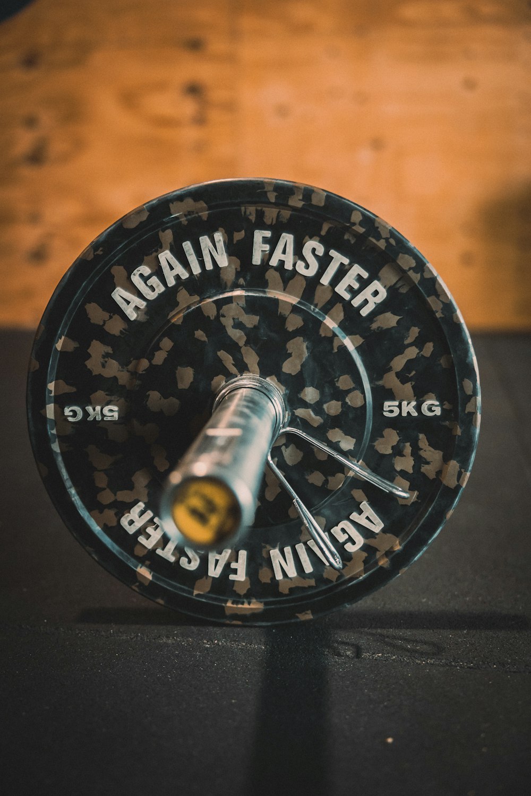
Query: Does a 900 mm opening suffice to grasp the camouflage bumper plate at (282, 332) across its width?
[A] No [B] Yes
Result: B
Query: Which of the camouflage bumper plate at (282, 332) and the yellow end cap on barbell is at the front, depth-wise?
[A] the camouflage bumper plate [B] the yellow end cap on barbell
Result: B
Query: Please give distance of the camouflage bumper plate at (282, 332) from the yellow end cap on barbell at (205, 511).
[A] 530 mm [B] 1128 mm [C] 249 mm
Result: C
